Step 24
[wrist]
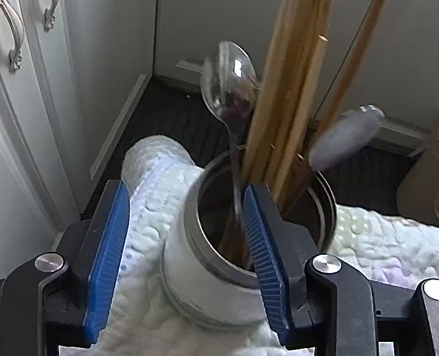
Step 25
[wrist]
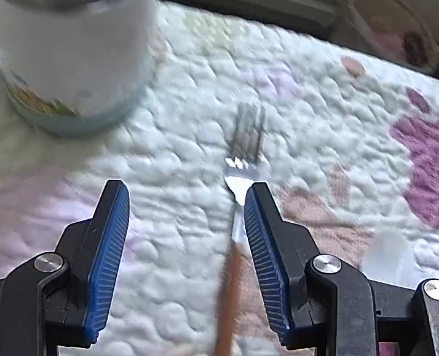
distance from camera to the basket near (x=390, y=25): 87 cm.
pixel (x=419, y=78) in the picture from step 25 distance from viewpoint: 35 cm.
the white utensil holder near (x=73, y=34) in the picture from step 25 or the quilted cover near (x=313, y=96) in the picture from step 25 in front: The white utensil holder.
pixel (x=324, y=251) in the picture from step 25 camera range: 26 cm.
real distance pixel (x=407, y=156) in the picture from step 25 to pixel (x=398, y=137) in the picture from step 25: 2 cm.
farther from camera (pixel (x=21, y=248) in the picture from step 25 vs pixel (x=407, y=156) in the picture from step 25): Pixel (x=407, y=156) in the picture from step 25.
